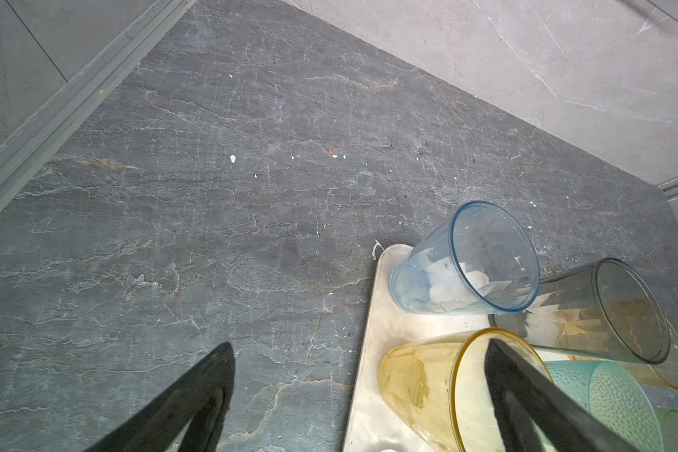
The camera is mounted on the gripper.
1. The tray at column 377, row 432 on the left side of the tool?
No
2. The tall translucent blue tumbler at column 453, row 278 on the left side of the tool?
No
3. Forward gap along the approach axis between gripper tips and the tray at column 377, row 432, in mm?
Roughly 69 mm.
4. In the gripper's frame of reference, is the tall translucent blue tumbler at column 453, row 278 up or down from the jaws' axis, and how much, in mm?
The up/down move of the end effector in its own frame that lines it up with the tall translucent blue tumbler at column 453, row 278 is 35 mm down.
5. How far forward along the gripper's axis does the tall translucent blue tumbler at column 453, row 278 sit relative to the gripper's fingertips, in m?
The tall translucent blue tumbler at column 453, row 278 is 0.085 m ahead.
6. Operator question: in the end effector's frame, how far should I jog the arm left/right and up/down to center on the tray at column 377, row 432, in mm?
To line the gripper up with the tray at column 377, row 432 in its own frame, it should move 18 mm right and 199 mm down.
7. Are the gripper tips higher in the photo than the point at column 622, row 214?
No.
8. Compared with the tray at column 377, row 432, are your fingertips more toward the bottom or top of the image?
The fingertips are nearer the top of the image than the tray at column 377, row 432.
